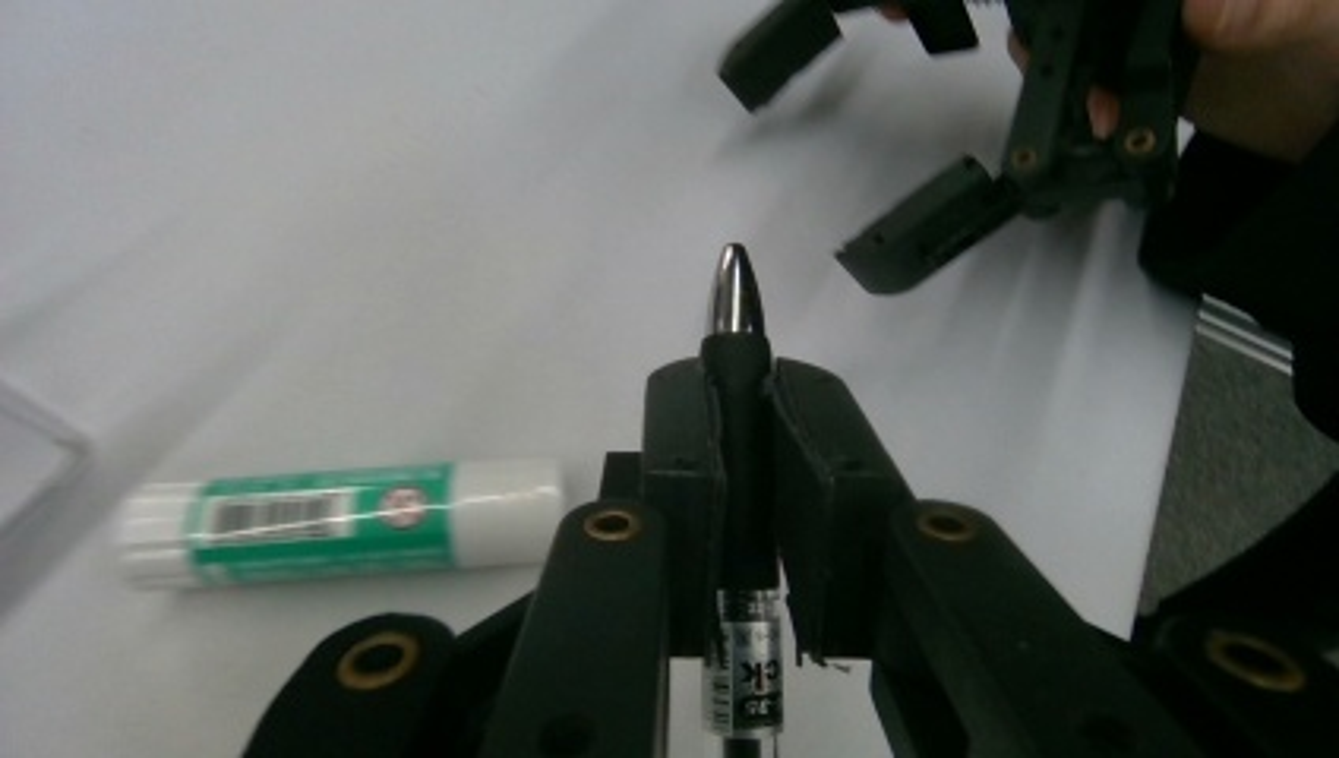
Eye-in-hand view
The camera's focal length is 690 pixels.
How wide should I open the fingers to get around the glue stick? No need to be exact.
~23 millimeters.
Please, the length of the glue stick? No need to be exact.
~95 millimeters.
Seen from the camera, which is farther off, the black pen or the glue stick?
The glue stick.
